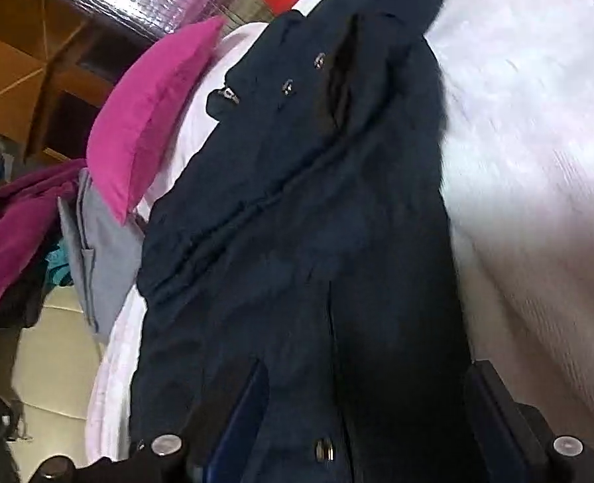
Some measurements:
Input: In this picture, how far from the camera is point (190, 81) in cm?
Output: 67.5 centimeters
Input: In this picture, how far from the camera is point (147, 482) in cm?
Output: 6.7 centimeters
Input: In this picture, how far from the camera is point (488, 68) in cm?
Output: 20.0 centimeters
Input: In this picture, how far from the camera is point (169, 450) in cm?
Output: 7.6 centimeters
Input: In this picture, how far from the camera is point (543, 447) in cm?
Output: 6.8 centimeters
